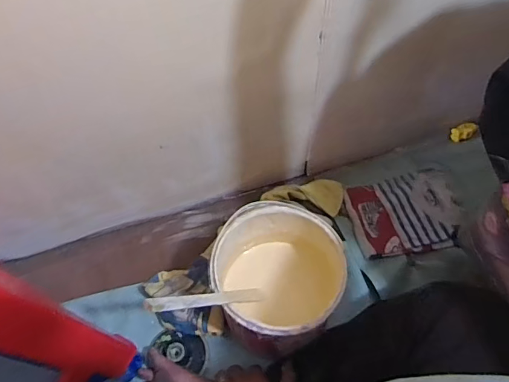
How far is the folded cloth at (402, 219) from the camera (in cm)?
82.1
